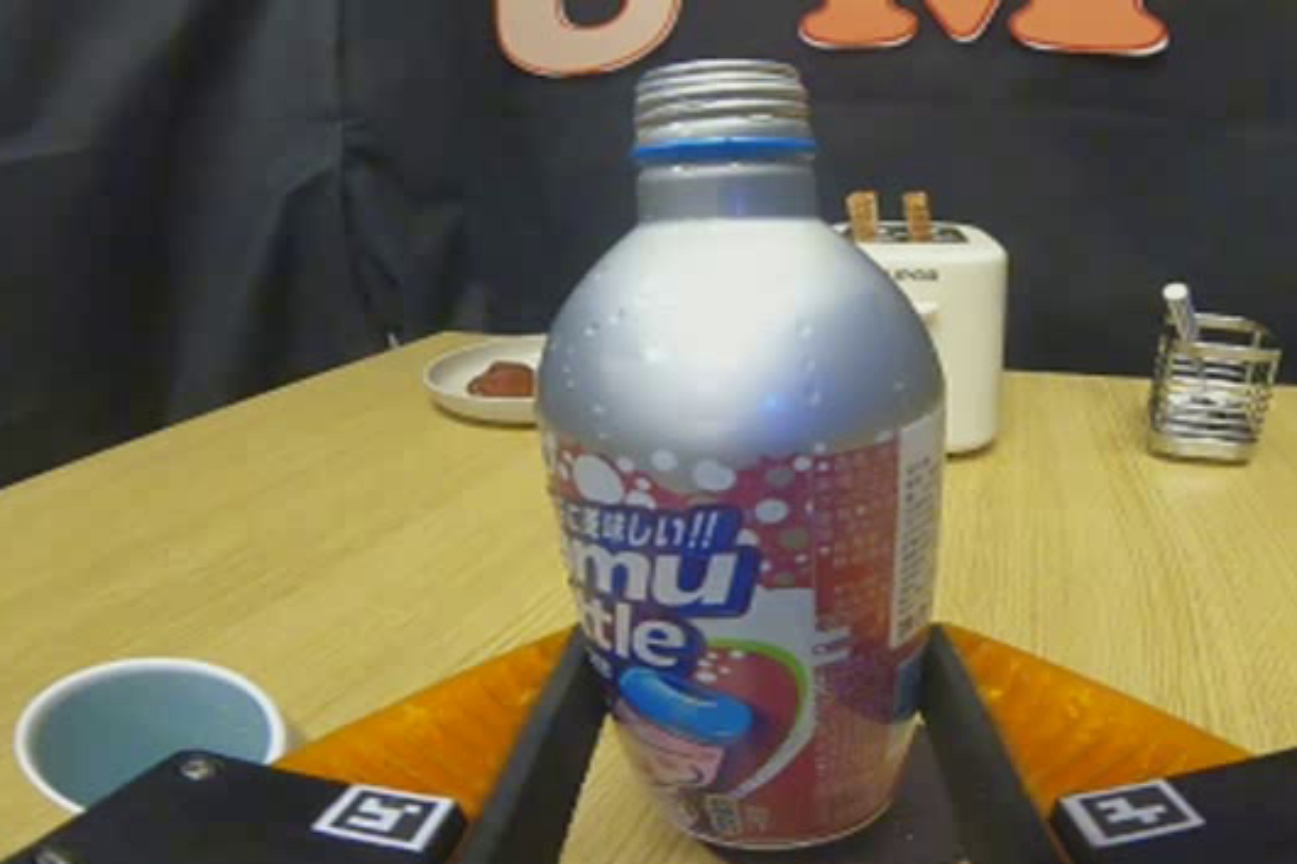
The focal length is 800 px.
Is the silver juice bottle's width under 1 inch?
No
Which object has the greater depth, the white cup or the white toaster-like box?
white toaster-like box
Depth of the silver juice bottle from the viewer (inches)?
4.1
